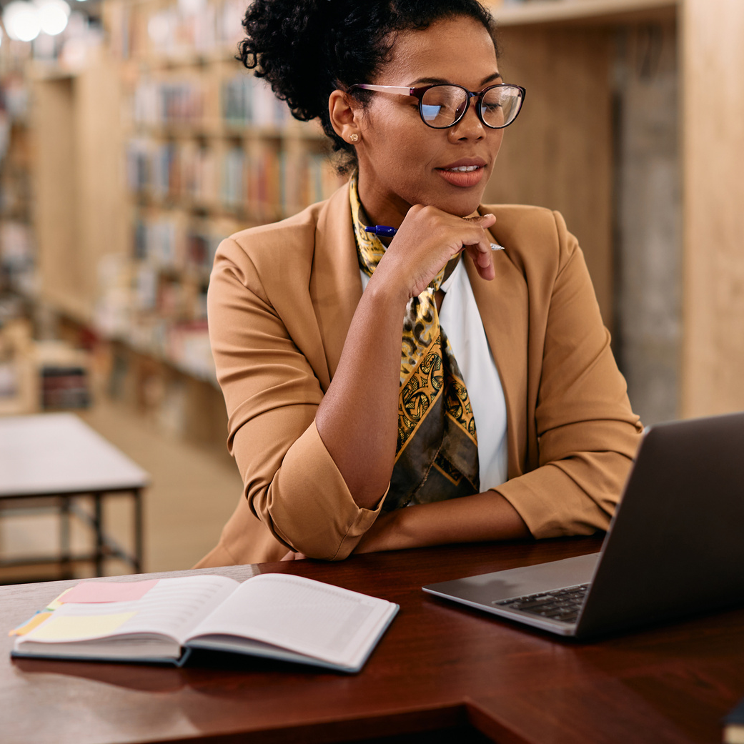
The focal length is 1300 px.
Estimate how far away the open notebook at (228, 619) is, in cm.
130.1
